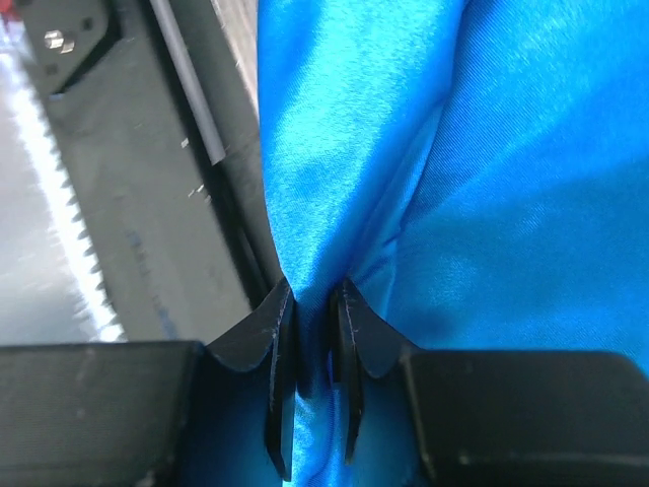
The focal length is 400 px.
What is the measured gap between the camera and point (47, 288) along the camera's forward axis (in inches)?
10.64

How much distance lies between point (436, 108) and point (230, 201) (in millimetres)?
111

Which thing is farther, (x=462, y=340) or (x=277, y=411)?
(x=462, y=340)

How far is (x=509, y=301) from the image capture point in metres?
0.125

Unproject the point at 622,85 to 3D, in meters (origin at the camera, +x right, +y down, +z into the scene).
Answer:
(0.078, -0.041, 0.103)

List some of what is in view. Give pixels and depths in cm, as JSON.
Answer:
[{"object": "napkin", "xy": [507, 203], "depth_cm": 11.9}]

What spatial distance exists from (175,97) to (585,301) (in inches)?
7.26

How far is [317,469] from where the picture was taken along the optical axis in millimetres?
130

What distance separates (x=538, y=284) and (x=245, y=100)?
13.4cm

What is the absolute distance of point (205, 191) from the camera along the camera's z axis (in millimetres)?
185

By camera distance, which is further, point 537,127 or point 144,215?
point 144,215

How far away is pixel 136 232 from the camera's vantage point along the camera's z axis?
21.1cm

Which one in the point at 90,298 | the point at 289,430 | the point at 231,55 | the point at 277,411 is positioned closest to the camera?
the point at 277,411

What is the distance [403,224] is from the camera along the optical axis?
0.427 ft

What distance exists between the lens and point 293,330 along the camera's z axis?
0.102 meters

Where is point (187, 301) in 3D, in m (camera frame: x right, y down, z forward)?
(-0.071, 0.030, 0.202)

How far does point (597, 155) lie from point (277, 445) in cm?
11.0

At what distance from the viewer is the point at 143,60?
18.8cm
